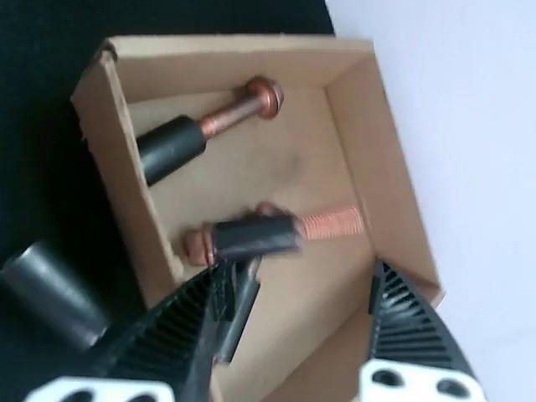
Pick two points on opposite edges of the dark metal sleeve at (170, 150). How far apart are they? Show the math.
Physical span ≈ 1.6 cm
Edge pixels: (157, 127), (180, 167)
Span in pixels = √((180 − 157)² + (167 − 127)²) = 46 px
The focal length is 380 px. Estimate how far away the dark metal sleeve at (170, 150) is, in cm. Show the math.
Depth = focal length × physical span / span in pixels = 380 × 1.6 / 46 = 13.2 cm
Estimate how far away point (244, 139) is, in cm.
17.5
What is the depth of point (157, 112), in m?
0.14
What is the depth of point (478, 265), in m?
0.26
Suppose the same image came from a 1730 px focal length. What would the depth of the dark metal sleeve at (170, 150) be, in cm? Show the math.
Depth = focal length × physical span / span in pixels = 1730 × 1.6 / 46 = 60.2 cm
